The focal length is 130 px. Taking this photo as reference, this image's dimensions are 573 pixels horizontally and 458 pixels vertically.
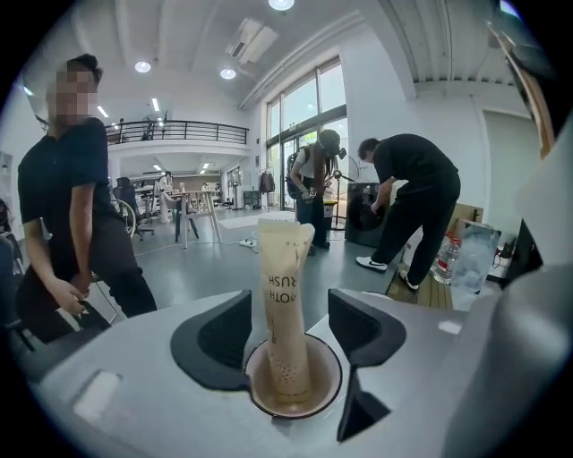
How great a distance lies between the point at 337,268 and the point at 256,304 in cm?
82.4

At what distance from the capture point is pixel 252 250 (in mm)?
1573

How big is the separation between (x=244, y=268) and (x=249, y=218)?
8.192 feet

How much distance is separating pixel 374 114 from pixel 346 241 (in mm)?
2336

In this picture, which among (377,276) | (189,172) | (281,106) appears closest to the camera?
(377,276)

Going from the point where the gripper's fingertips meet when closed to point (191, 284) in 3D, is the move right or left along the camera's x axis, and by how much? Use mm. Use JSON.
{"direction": "left", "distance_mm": 782}

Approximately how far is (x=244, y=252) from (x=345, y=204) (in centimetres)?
232.0

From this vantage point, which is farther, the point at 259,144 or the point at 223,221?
the point at 259,144

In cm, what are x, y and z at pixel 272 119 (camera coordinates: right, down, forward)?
(-59.7, -411.8, 443.4)

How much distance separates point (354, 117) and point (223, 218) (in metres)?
3.95

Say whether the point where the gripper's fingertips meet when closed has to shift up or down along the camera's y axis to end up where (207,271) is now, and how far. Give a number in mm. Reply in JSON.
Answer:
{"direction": "down", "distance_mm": 372}

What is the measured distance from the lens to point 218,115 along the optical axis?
4321 mm

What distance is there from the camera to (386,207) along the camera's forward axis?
1.46m

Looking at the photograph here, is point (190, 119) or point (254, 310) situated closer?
point (254, 310)

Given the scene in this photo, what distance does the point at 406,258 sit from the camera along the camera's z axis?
1310 millimetres

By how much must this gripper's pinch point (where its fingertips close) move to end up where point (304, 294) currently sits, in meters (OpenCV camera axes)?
(0.115, 0.457, 0.814)

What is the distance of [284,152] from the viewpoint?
4.12 meters

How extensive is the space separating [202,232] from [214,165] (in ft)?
17.97

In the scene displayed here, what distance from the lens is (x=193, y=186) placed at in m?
6.41

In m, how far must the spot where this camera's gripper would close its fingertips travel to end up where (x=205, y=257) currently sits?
1.60

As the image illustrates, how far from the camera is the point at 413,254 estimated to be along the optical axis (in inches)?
48.27

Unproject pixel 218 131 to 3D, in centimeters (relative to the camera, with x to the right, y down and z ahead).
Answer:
(-285.0, -381.8, 449.8)

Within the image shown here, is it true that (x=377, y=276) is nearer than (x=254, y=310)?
No

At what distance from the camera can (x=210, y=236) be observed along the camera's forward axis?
2.06m

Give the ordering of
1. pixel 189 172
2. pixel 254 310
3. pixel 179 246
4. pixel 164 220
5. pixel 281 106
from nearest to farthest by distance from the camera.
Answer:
pixel 254 310, pixel 179 246, pixel 164 220, pixel 281 106, pixel 189 172

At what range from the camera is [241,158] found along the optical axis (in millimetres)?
6032

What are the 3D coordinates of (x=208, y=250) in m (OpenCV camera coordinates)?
(-1.011, 0.313, 1.555)
